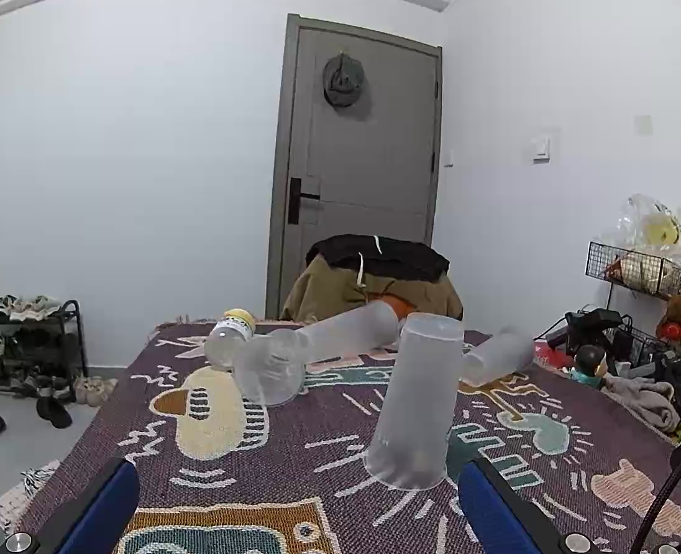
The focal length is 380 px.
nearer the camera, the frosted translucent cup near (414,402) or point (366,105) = frosted translucent cup near (414,402)
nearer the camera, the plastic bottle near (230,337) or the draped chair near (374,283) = plastic bottle
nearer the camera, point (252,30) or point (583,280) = point (583,280)
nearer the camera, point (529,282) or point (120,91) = point (529,282)
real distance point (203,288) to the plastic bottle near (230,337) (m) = 1.45
